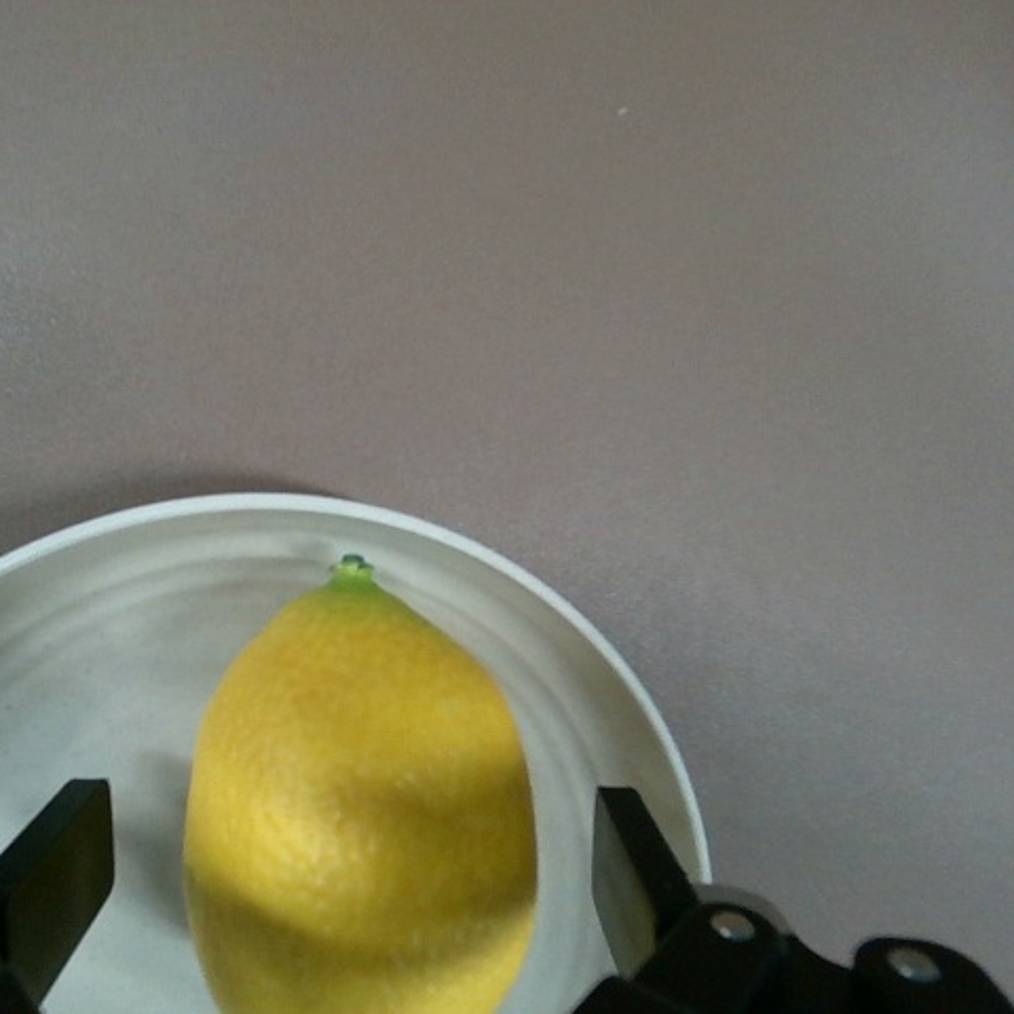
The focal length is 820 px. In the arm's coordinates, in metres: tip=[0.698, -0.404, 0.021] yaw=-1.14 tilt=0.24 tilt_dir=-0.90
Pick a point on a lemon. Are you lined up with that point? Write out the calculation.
Lemon: pixel (358, 816)
Going straight down, the gripper lands at: (354, 825)
Error right in the picture ≈ -0.006 m
Error up in the picture ≈ 0.018 m
Picture right, in the arm's axes = (cos(yaw), sin(yaw)) = (cos(-1.14), sin(-1.14)) = (0.418, -0.909)
Picture up, in the arm's axes = (-sin(yaw), cos(yaw)) = (0.909, 0.418)
Move = error right * picture right + error up * picture up = -0.006 * (0.418, -0.909) + 0.018 * (0.909, 0.418) = (0.014, 0.013) m
Goal = tip + move = (0.698, -0.404) + (0.014, 0.013) = (0.712, -0.391) m
Distance to move = sqrt(0.014^2 + 0.013^2) = 0.019 m
Lined up (within 0.02 m)? 0.019 < 0.02, so yes
